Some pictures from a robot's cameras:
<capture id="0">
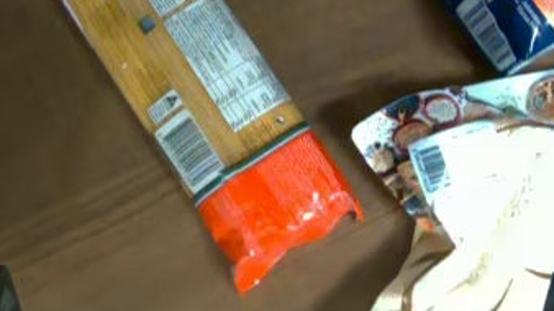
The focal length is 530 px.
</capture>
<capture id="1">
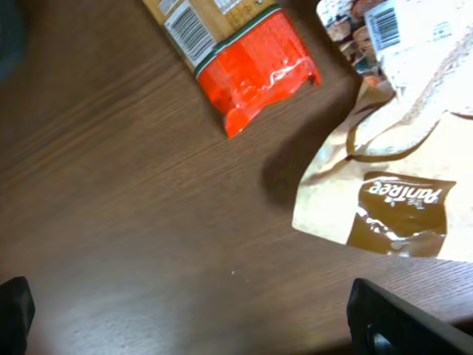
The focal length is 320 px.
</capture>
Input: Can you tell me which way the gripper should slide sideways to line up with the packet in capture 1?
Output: Right.
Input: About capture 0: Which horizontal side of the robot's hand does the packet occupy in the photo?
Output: Left.
